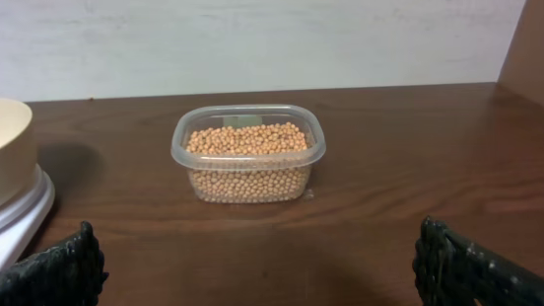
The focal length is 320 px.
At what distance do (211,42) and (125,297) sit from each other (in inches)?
16.88

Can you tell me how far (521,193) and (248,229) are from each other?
1.020ft

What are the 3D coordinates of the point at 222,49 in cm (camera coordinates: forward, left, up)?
(55.9, 8.9, 18.3)

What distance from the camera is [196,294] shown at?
0.259 meters

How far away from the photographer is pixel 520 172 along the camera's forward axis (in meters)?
0.410

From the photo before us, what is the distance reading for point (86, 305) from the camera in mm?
87

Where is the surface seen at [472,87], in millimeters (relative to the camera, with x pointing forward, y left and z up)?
(639, -390, 128)

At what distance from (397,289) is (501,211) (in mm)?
168

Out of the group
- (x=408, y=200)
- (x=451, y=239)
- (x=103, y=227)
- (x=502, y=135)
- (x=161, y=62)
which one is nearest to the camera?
(x=451, y=239)

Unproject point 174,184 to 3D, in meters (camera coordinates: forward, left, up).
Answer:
(0.375, 0.115, -0.037)

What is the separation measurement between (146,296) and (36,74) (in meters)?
0.489

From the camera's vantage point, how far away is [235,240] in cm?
30.7

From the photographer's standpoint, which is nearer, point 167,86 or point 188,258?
point 188,258

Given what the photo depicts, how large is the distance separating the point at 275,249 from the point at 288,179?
0.069 m

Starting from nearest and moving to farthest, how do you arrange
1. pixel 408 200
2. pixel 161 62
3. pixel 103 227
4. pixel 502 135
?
pixel 103 227 < pixel 408 200 < pixel 502 135 < pixel 161 62

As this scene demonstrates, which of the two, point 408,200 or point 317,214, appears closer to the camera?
point 317,214

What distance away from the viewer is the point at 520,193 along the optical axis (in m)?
0.376

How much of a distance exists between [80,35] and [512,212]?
649 millimetres

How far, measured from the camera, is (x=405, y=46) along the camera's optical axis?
0.605 meters

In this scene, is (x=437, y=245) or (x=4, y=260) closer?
(x=437, y=245)

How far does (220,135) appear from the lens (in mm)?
352

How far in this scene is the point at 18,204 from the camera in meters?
0.285

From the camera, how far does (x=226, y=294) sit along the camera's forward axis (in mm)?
259
